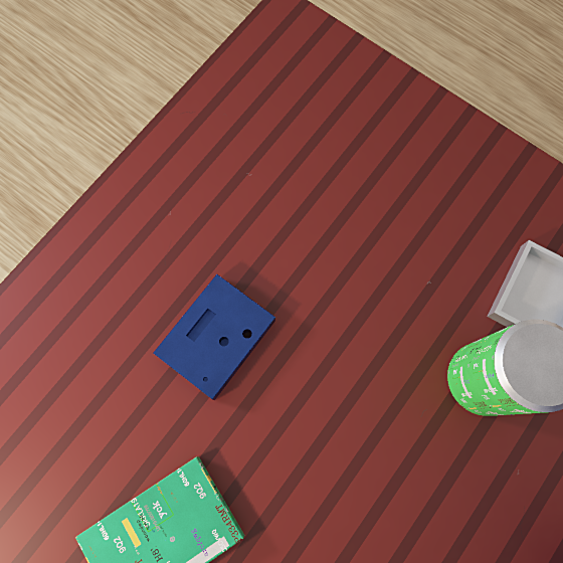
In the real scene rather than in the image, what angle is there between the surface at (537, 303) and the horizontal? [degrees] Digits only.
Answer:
0
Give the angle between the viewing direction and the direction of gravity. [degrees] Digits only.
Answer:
15
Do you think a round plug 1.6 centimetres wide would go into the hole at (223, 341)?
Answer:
no
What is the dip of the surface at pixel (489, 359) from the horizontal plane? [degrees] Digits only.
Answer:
90
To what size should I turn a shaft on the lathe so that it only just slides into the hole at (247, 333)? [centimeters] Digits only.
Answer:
0.9
